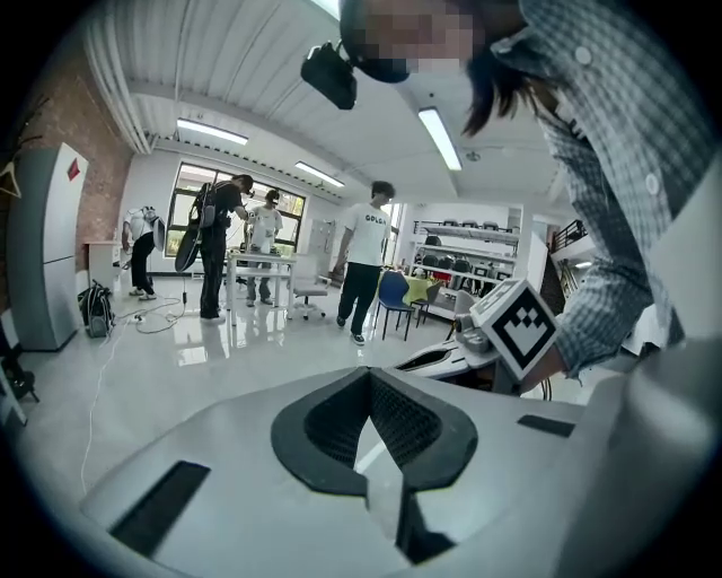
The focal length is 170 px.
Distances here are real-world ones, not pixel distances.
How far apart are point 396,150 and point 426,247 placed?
1866 mm

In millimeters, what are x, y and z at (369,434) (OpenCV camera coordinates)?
(33, 893, 855)

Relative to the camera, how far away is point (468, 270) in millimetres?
2850

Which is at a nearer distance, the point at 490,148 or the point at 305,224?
the point at 490,148

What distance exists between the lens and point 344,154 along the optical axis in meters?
2.696

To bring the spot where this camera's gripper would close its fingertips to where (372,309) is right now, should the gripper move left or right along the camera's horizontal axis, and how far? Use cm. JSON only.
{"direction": "right", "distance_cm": 14.8}

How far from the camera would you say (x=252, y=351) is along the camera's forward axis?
49.74 inches

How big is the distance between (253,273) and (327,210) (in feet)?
12.631

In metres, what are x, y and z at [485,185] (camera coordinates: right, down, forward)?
(2.385, -2.013, 2.636)

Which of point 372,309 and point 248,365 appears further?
point 372,309

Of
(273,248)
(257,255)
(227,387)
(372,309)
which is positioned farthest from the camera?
(372,309)

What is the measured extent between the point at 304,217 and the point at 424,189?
3298mm

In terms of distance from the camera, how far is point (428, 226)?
324.6cm

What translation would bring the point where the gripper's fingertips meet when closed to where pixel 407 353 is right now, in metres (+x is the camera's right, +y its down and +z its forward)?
(0.475, 0.676, 1.675)

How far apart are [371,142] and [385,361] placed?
124.07 inches

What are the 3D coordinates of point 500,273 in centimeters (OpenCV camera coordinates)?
(237.0, -24.9, 250.9)

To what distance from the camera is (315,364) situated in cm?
133.4

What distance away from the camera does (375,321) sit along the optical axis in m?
2.544

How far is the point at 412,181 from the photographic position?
328.6 cm

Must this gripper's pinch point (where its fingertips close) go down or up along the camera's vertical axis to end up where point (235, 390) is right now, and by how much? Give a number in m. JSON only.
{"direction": "down", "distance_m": 0.594}

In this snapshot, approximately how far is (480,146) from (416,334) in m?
2.886

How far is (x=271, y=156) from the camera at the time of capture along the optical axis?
2912 millimetres

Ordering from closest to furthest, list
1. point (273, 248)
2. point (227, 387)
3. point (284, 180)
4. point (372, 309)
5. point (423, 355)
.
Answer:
point (423, 355) → point (227, 387) → point (273, 248) → point (372, 309) → point (284, 180)

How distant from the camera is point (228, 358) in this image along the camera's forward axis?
1.082 meters

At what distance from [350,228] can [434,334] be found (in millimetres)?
1965

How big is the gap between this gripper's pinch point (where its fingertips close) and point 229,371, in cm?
139.9

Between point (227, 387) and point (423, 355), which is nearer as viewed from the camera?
point (423, 355)
